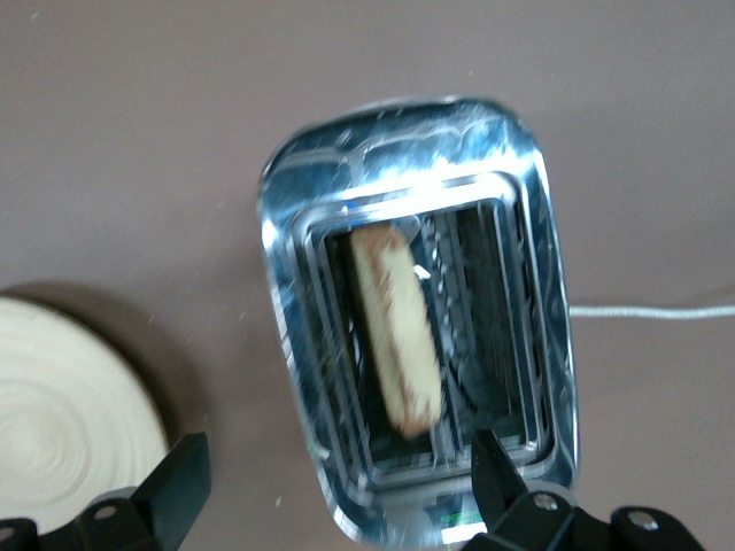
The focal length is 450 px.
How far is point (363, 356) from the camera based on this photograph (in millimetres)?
245

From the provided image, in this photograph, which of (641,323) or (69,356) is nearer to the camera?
(69,356)

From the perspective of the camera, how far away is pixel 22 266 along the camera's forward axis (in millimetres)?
407

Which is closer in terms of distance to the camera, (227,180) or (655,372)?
(227,180)

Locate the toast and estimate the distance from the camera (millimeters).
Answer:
[396,344], 198 millimeters

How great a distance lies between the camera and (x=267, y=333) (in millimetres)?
419

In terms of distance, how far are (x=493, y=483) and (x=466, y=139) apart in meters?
0.157

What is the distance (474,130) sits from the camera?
0.710 feet

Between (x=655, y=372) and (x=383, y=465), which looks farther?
(x=655, y=372)

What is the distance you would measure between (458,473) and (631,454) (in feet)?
0.956

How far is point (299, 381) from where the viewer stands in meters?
0.241

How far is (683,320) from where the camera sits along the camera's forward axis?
0.418m

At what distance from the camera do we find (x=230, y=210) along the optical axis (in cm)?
40.0

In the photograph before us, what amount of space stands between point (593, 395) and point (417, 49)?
360 millimetres

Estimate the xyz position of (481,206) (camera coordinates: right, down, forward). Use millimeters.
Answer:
(60, -39, 240)

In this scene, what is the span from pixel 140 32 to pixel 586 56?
0.383 metres

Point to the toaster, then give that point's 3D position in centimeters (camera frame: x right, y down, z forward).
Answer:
(539,230), at (8.7, -2.4, 22.8)

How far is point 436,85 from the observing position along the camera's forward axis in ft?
1.258

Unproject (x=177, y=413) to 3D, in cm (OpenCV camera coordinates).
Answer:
(-18.8, 13.3, 43.1)
